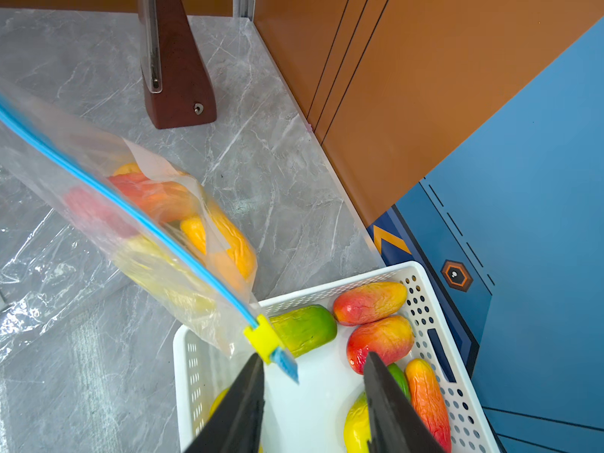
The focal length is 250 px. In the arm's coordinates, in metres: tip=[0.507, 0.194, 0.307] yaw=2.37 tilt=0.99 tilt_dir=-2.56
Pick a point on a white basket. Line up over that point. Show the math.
White basket: at (306, 409)
Spot straight below the gripper: (246, 366)
Gap right in the image ≈ 0.086 m
Gap up in the image ≈ -0.046 m
Image right, in the arm's axes = (cos(yaw), sin(yaw)) = (cos(2.37), sin(2.37)) = (-0.717, 0.697)
Image up, in the arm's axes = (-sin(yaw), cos(yaw)) = (-0.697, -0.717)
Move = gap right × image right + gap up × image up = 0.086 × (-0.717, 0.697) + (-0.046) × (-0.697, -0.717) = (-0.030, 0.093) m
Goal = tip + move = (0.507, 0.194) + (-0.030, 0.093) = (0.477, 0.287) m
Length of the move = √((-0.030)² + 0.093²) = 0.098 m
Lined up to begin with (within 0.02 m)? 0.098 ≥ 0.02, so no
